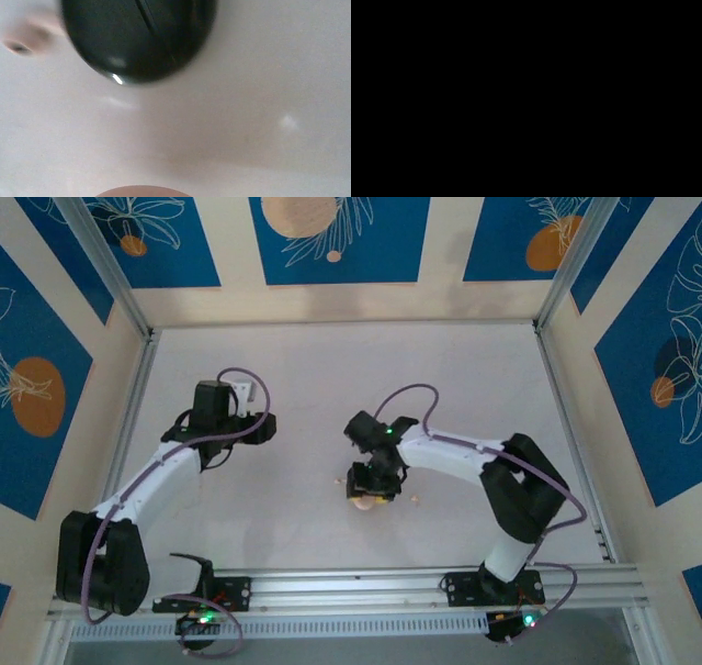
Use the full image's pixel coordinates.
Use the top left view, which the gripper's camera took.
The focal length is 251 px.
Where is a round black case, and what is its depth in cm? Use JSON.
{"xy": [138, 29], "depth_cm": 7.0}
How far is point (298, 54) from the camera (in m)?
0.081
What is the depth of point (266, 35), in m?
0.080
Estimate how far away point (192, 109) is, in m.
0.102
